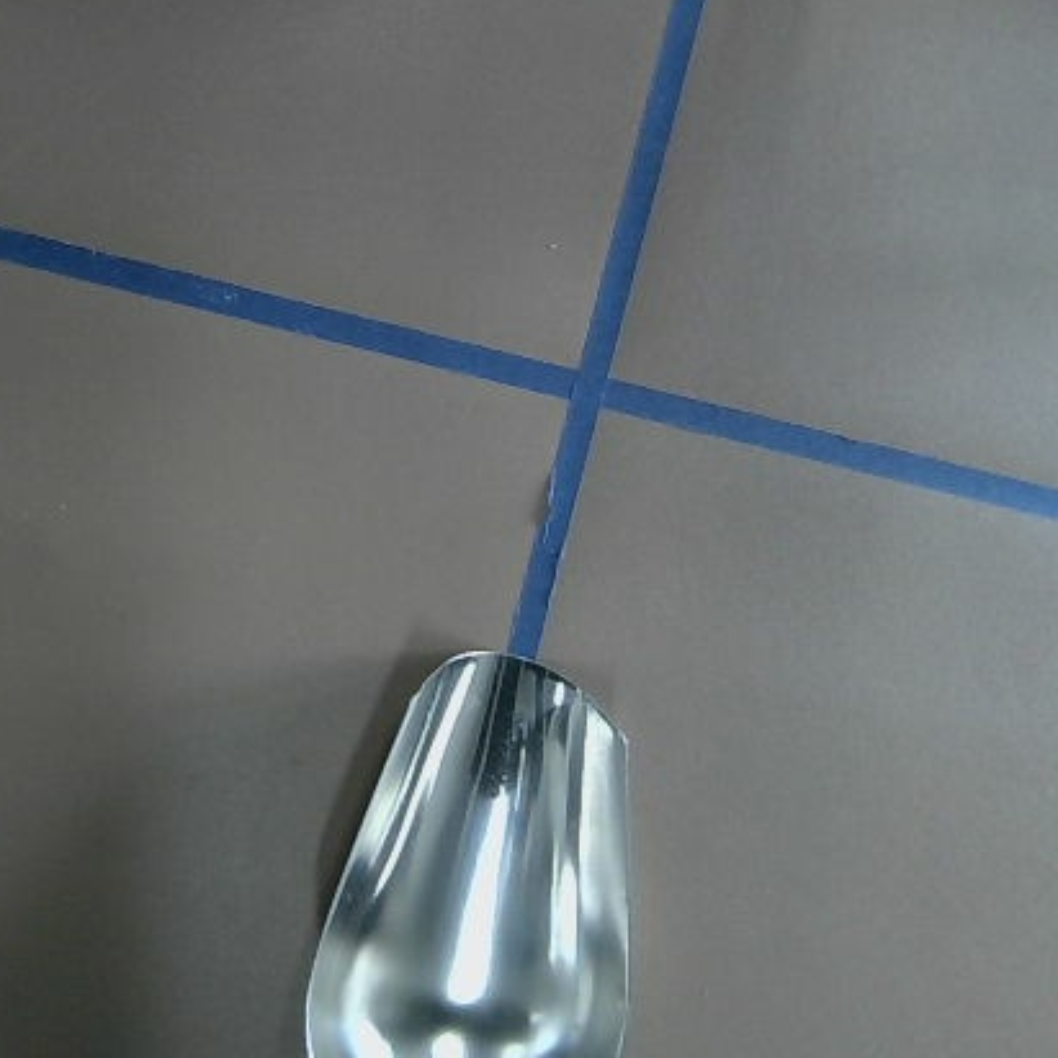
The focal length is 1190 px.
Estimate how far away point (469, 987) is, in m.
0.358
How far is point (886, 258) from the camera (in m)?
0.385
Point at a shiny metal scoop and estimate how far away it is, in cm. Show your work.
Location: (477, 922)
Edges: (351, 855), (626, 855)
Size in pixels = 626 - 351 = 275 px
True size ~ 8.7 cm
Depth = focal length * true size / size in pixels = 1190 * 8.7 / 275 = 37.6 cm
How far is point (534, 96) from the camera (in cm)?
37.3
